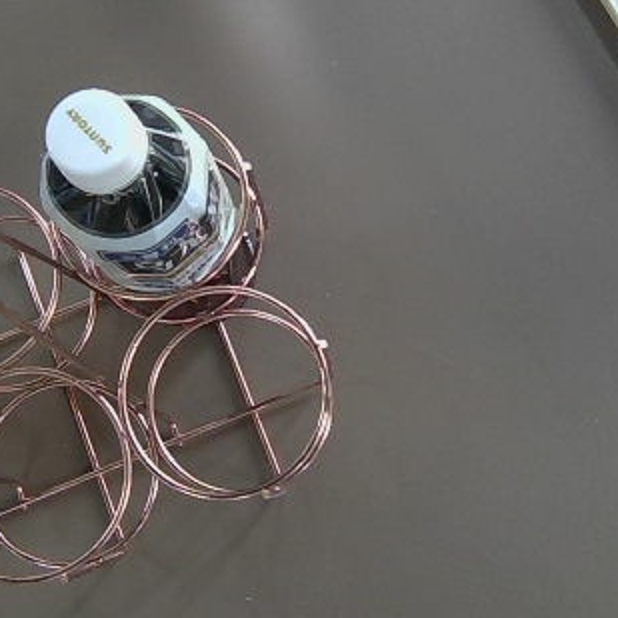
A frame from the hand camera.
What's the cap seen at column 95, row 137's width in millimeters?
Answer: 29 millimetres
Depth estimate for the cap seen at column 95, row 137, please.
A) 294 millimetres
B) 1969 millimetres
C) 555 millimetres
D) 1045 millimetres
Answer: A
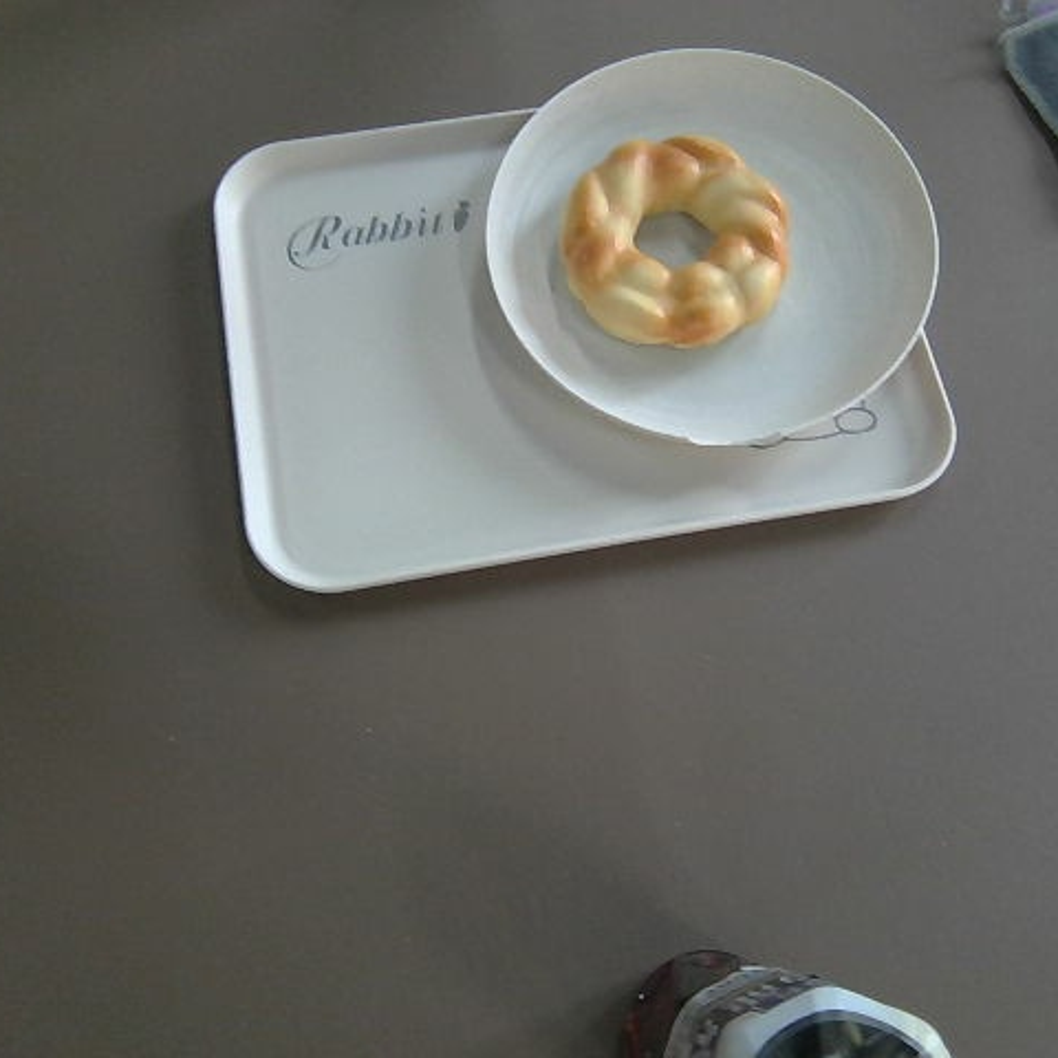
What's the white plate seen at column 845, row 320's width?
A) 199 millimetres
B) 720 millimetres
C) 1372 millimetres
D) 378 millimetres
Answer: A
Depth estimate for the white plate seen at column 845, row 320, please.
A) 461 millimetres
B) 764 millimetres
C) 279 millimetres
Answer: A
